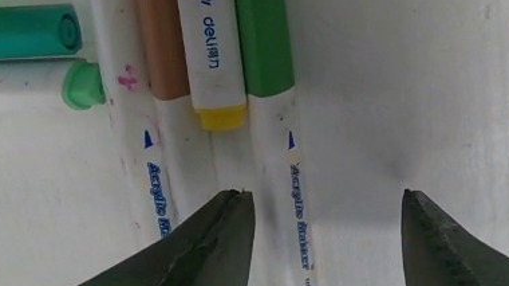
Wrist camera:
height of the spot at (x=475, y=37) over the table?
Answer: Its height is 0.0in.
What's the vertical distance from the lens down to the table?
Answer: It's 5.6in up.
